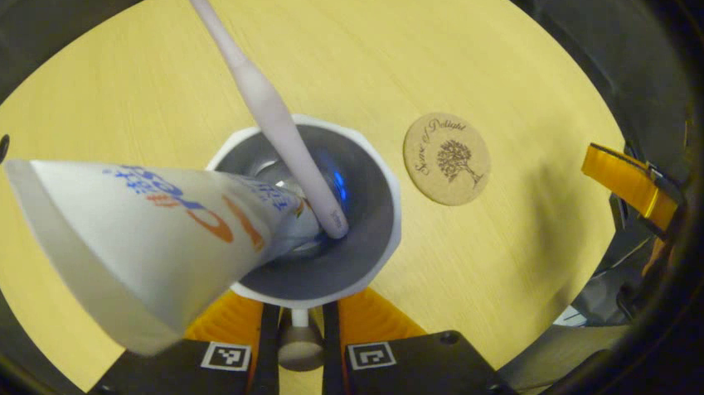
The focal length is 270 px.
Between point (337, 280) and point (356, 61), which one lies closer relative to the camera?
point (337, 280)

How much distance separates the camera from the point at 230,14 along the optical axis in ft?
0.85

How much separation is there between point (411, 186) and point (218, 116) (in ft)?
0.69

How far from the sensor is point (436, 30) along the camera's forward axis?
0.998 ft

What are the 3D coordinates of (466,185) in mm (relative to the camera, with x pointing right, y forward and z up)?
(119, 257, 11)

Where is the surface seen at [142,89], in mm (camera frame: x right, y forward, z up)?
(-251, 221, 146)

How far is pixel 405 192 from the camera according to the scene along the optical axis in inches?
9.77

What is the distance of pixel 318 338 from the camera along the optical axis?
0.321 ft

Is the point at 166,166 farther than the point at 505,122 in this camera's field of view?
No

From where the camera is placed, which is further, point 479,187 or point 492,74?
point 492,74

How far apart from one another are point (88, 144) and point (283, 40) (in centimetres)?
29.2

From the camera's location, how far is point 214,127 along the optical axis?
229mm

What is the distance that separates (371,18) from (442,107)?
7.06 inches

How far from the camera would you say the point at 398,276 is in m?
0.23

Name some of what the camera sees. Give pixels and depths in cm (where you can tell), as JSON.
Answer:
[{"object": "round cork coaster", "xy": [447, 158], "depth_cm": 25.8}, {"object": "white toothpaste tube", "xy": [143, 234]}, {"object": "pale wooden table", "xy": [351, 44], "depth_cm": 27.4}, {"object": "lilac toothbrush", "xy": [259, 98], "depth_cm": 8.0}, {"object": "white cup", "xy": [385, 209], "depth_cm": 11.0}]

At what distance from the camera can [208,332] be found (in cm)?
7.6

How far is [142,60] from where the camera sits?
227 millimetres

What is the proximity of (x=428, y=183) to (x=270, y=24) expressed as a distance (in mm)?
298
